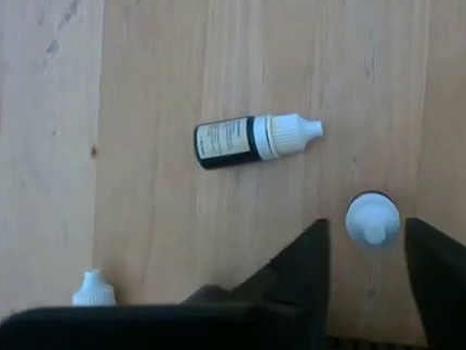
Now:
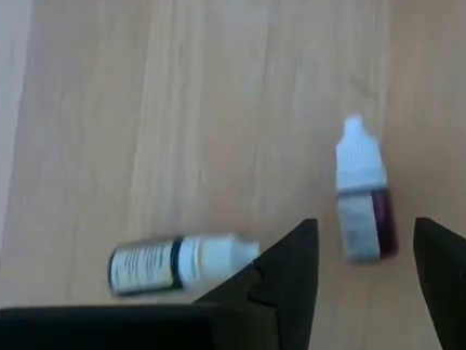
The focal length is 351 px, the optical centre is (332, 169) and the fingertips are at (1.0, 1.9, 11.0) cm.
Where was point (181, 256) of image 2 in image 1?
[255, 128]
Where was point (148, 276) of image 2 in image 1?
[229, 145]
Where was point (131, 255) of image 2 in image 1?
[212, 128]
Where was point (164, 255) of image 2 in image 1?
[241, 127]
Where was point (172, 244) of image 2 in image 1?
[246, 119]
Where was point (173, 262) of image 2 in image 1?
[249, 133]
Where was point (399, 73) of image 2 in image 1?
out of view
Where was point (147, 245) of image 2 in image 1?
[225, 121]
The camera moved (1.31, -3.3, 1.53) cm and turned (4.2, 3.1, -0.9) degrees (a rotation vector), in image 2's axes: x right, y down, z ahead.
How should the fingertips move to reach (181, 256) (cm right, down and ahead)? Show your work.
Same point in image 1: (255, 128)
Lens distortion: small
With the camera's turn undone = (255, 128) rotated by (-4.2, -3.1, 0.9) degrees = (236, 152)
Disparity in y = 152 - 256 = -104 px
Pixels from centre = 152 - 169 = -17 px
Depth = (focal length × move down - pixels from centre × move ahead) / disparity = (351 × (-3.3) - (-17) × 1.53) / (-104) = (-1158.3 - (-26.01)) / (-104) = -1132.29 / (-104) = 10.9 cm
Right of the camera = (x - centre x) × depth / focal length = (181 - 332) × 10.9 / 351 = -4.7 cm
Down from the camera = (y - centre y) × depth / focal length = (256 - 169) × 10.9 / 351 = 2.7 cm
From the fingertips = (right, down, depth) - fingertips = (-4.7, 2.7, 10.9) - (1.0, 1.9, 11.0) = (-5.7, 0.8, -0.1) cm
Would closing now pinch that exact spot? no
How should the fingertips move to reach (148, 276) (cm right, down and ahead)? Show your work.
Same point in image 1: (229, 145)
Lens distortion: small
With the camera's turn undone = (229, 145) rotated by (-4.2, -3.1, 0.9) degrees = (208, 169)
Disparity in y = 169 - 276 = -107 px
Pixels from centre = 169 - 169 = 0 px
Depth = (focal length × move down - pixels from centre × move ahead) / disparity = (351 × (-3.3) - 0 × 1.53) / (-107) = (-1158.3 - 0) / (-107) = -1158.3 / (-107) = 10.8 cm
Right of the camera = (x - centre x) × depth / focal length = (148 - 332) × 10.8 / 351 = -5.7 cm
Down from the camera = (y - centre y) × depth / focal length = (276 - 169) × 10.8 / 351 = 3.3 cm
From the fingertips = (right, down, depth) - fingertips = (-5.7, 3.3, 10.8) - (1.0, 1.9, 11.0) = (-6.7, 1.4, -0.2) cm
Would closing now pinch that exact spot? no
